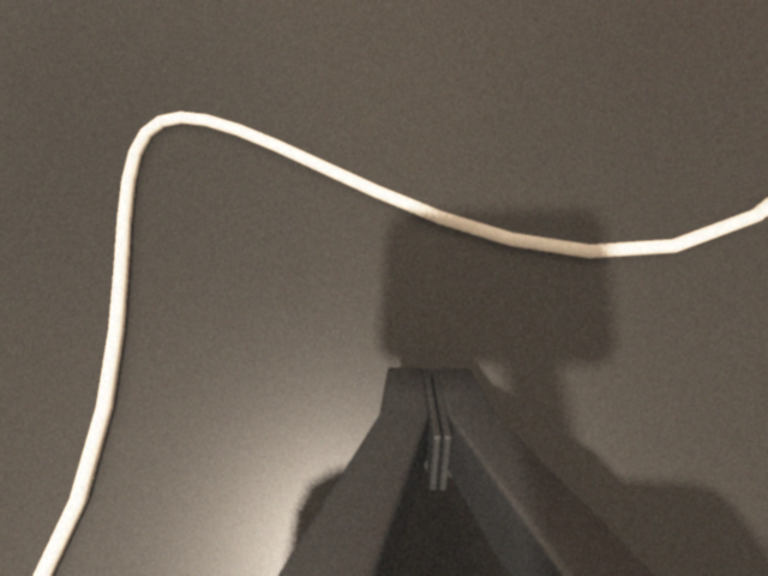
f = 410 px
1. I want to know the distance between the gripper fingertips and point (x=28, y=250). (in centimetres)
Approx. 16.4 centimetres
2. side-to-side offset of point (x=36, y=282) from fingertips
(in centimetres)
Left by 14.3 centimetres
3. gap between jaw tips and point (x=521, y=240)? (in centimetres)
Approx. 6.5 centimetres
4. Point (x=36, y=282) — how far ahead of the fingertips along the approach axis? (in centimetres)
Approx. 4.8 centimetres
